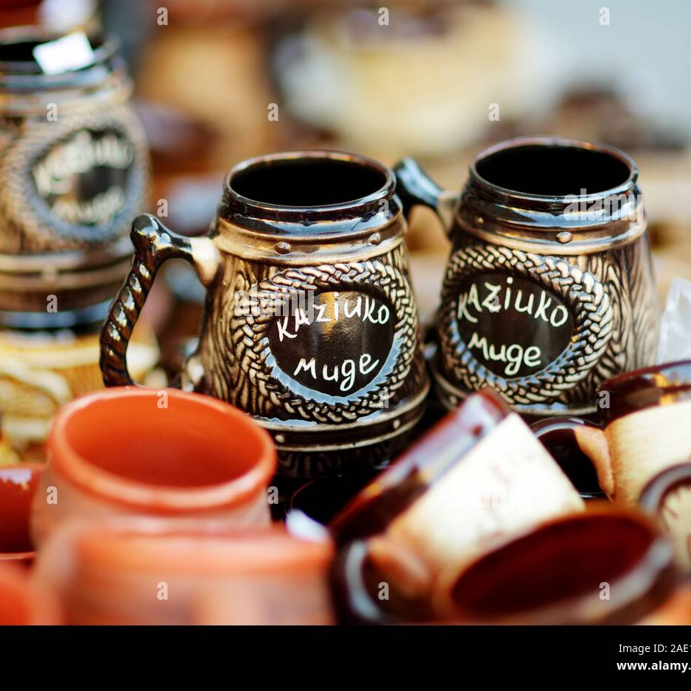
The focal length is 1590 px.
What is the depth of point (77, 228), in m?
0.791
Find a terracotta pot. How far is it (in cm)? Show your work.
Position in the image: (188, 576)
Edge pixels: (35, 570), (325, 582)
Apparent size = √((325 - 35)² + (582 - 570)²) = 290 px
Real size ≈ 9.0 cm
Distance = focal length · real size / apparent size = 1590 · 9.0 / 290 = 49.3 cm
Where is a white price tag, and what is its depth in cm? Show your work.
Position in the image: (64, 54)
Edge pixels: (34, 60), (90, 48)
Apparent size = √((90 - 34)² + (60 - 48)²) = 57 px
Real size ≈ 2.8 cm
Distance = focal length · real size / apparent size = 1590 · 2.8 / 57 = 78.1 cm
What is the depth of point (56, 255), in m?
0.795
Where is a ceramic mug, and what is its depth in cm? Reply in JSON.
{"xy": [539, 580], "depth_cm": 53.4}
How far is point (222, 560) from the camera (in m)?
0.491
